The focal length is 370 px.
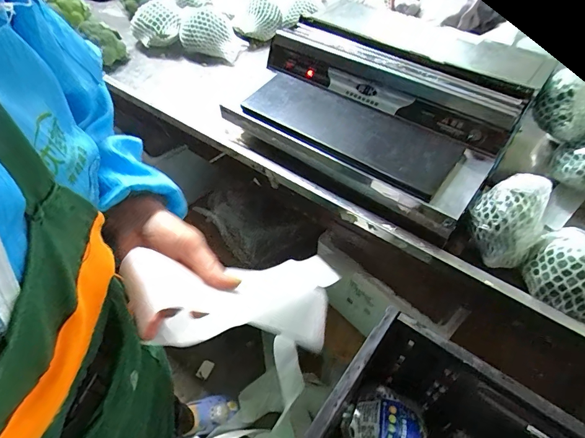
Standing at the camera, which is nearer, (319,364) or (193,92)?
(193,92)

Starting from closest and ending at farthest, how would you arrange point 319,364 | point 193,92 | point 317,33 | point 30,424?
point 30,424 → point 317,33 → point 193,92 → point 319,364

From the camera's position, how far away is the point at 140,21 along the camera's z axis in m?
1.056

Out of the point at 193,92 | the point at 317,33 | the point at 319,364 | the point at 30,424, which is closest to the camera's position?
the point at 30,424

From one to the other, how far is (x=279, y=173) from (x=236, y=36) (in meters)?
0.599

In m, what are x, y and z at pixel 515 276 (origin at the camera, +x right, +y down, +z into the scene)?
(0.333, 0.086, 0.555)

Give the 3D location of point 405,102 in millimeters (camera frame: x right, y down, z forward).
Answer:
(221, -228, 724)

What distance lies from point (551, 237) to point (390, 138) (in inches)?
11.65

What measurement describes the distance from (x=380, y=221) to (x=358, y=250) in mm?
107

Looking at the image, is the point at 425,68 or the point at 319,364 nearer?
the point at 425,68

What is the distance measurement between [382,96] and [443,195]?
27.0 centimetres

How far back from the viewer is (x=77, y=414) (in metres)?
0.317

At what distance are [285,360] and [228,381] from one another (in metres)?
0.583

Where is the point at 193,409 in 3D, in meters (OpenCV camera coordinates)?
(-0.297, 0.570, 1.107)

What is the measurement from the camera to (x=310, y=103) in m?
0.736

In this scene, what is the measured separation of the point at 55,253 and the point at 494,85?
72.2 cm

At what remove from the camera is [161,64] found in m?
1.036

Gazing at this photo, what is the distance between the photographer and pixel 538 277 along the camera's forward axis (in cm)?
53.5

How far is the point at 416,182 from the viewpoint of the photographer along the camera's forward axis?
1.909ft

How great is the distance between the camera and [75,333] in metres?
0.258

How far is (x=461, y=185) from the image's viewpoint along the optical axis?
0.602 meters

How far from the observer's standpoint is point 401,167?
0.605 m

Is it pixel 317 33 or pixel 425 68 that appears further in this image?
pixel 317 33
